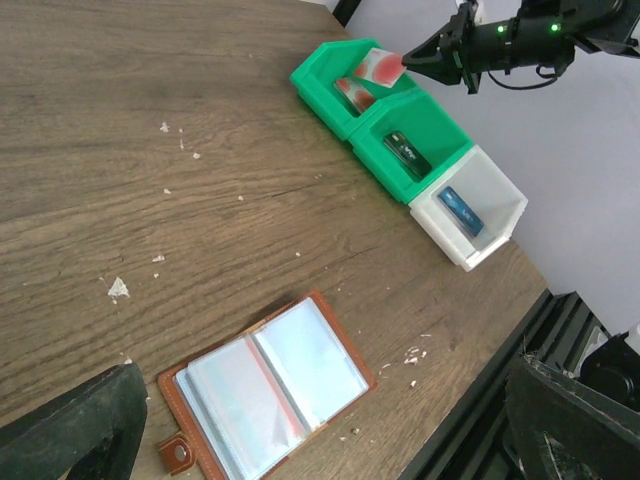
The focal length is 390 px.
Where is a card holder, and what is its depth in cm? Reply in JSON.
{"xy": [296, 360], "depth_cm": 33.0}
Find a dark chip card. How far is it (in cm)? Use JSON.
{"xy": [396, 142], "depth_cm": 64.1}
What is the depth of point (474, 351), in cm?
48.2
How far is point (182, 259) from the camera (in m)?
0.347
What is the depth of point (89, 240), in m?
0.314
